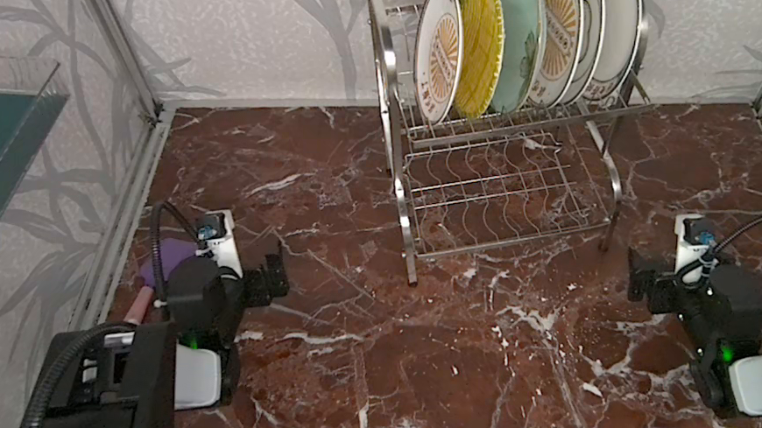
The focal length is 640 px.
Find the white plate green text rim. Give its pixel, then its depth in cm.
(622, 35), 79.5 cm
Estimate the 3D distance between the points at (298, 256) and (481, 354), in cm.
32.7
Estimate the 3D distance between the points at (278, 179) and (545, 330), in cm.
51.7
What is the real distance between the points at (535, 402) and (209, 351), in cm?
44.0
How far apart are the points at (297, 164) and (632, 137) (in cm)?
61.8
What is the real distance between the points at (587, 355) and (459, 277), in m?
0.219
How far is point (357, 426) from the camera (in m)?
0.859
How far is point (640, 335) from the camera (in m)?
0.940
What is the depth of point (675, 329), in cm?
95.1
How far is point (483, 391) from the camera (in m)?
0.889
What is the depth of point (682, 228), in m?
0.834
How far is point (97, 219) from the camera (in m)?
1.107
